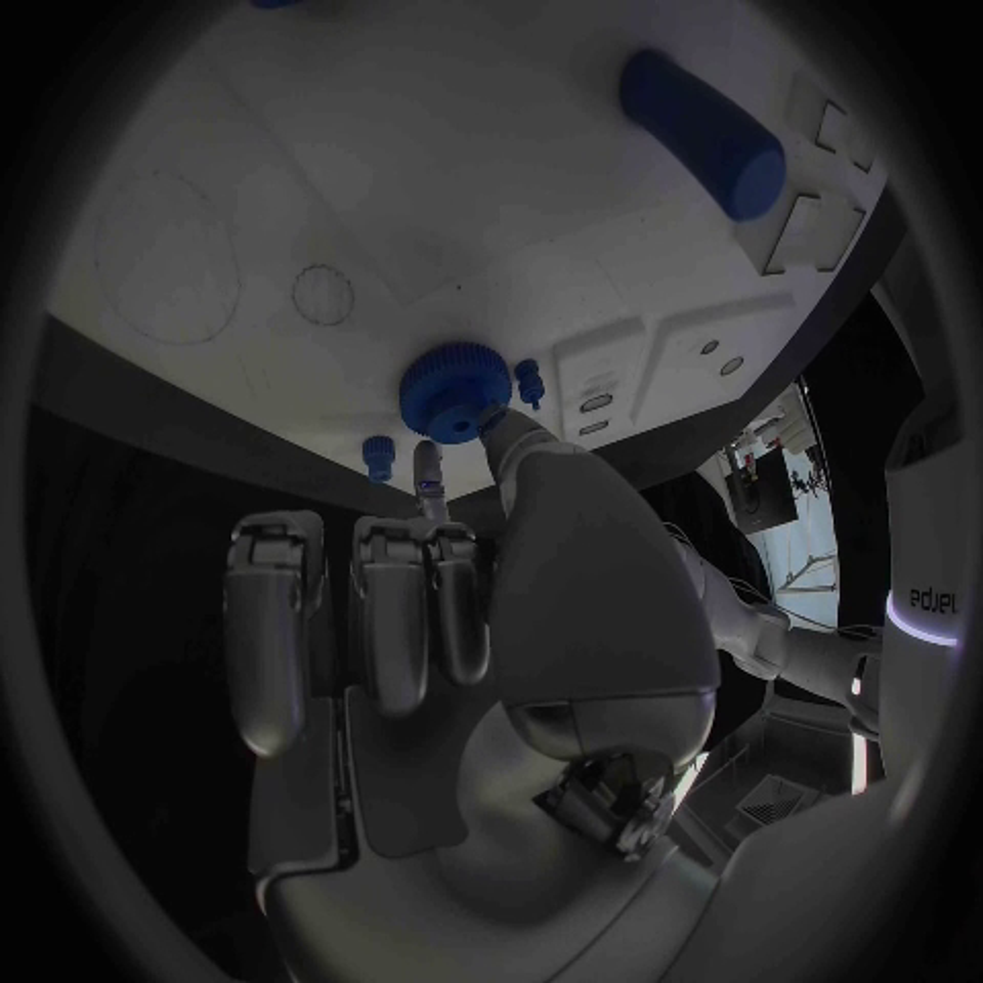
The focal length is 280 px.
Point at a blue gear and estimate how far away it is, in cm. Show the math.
Position in the image: (445, 394)
Opposite edges: (414, 430), (492, 351)
Apparent span = √((492 - 414)² + (430 - 351)²) = 111 px
True span ≈ 5.2 cm
Distance = focal length · true span / apparent span = 280 · 5.2 / 111 = 13.1 cm
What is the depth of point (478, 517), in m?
0.45
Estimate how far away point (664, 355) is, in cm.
14.0
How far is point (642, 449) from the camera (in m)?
0.33
